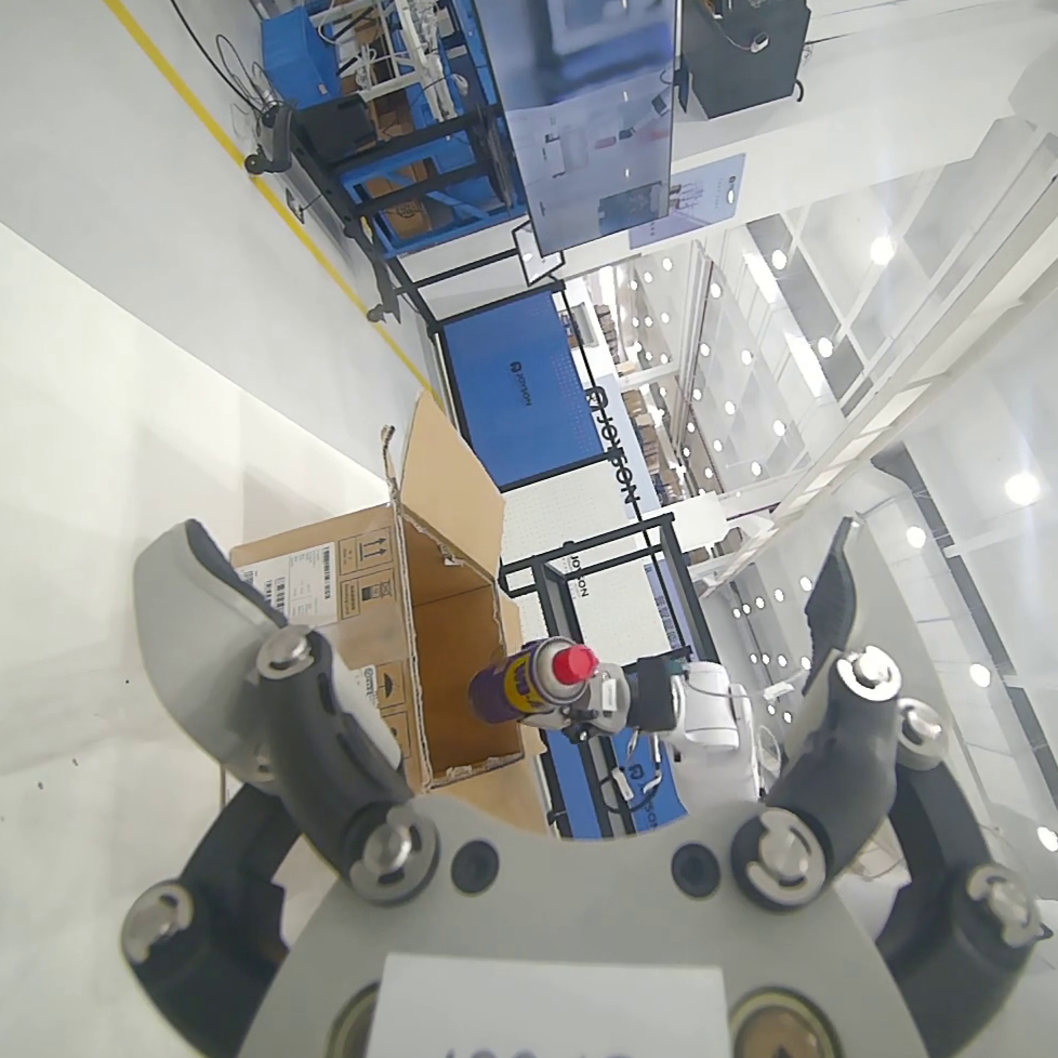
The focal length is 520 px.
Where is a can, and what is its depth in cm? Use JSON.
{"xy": [549, 673], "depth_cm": 48.6}
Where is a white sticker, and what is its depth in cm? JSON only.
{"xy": [299, 582], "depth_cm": 43.5}
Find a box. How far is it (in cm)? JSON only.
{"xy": [399, 586], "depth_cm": 42.7}
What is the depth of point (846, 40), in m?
3.487
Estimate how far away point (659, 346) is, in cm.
631.9
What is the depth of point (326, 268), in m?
2.480
